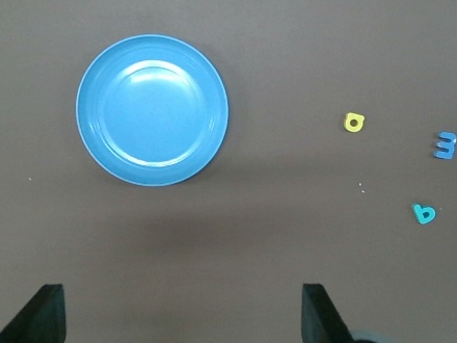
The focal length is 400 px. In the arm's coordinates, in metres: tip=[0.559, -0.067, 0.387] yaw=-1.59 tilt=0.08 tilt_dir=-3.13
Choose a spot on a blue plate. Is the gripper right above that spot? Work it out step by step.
Blue plate: pixel (151, 110)
Going straight down, the gripper lands at: (201, 140)
Error right in the picture: about -0.067 m
Error up in the picture: about 0.041 m
Picture right, in the arm's axes = (cos(yaw), sin(yaw)) = (cos(-1.59), sin(-1.59)) = (-0.019, -1.000)
Picture up, in the arm's axes = (-sin(yaw), cos(yaw)) = (1.000, -0.019)
Move = error right * picture right + error up * picture up = -0.067 * (-0.019, -1.000) + 0.041 * (1.000, -0.019) = (0.042, 0.066) m
Target = tip + move = (0.559, -0.067) + (0.042, 0.066) = (0.601, -0.001) m
Distance to move = sqrt(0.042^2 + 0.066^2) = 0.078 m
Lined up (within 0.02 m)? 0.078 >= 0.02, so no
